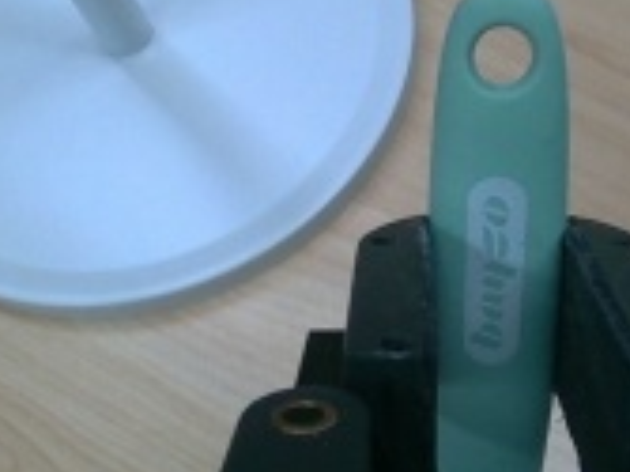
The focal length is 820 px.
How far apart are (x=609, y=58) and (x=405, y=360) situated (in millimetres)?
245

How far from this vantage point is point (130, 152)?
293mm

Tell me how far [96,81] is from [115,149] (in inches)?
1.20

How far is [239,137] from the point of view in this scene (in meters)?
0.287

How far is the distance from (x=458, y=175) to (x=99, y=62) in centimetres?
24.2

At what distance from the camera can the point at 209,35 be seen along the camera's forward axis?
0.307 meters

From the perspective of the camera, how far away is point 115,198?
28.6 centimetres

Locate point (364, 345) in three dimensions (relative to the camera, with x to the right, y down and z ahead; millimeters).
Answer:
(5, 10, 76)

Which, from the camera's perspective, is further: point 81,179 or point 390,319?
point 81,179

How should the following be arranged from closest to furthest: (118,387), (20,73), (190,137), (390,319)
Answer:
(390,319) < (118,387) < (190,137) < (20,73)

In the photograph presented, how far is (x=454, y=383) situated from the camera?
10.6 cm

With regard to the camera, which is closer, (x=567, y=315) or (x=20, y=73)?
(x=567, y=315)

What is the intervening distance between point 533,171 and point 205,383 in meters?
0.189

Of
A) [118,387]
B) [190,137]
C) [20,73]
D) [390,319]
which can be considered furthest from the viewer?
[20,73]

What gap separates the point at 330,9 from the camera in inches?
11.89

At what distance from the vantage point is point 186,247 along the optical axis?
27.4 cm

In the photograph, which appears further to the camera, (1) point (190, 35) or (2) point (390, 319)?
(1) point (190, 35)

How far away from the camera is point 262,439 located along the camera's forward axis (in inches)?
2.66

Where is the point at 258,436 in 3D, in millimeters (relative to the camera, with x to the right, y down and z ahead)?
(-4, 16, 68)

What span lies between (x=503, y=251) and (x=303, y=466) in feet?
0.138

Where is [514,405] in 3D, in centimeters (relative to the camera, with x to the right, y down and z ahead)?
(2.6, 2.2, 10.6)

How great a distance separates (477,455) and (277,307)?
0.163 m

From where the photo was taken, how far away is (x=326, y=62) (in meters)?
0.293
